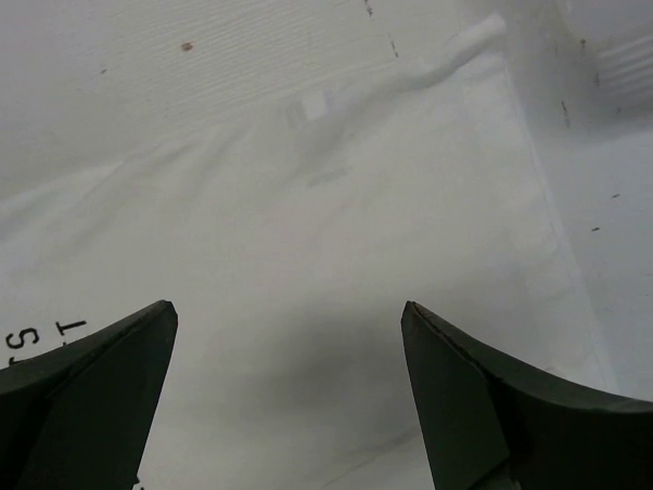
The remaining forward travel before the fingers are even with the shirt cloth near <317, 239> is 93 mm.
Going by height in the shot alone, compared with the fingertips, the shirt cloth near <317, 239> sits higher.
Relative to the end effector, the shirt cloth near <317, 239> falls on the right.
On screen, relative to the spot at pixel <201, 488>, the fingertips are higher.
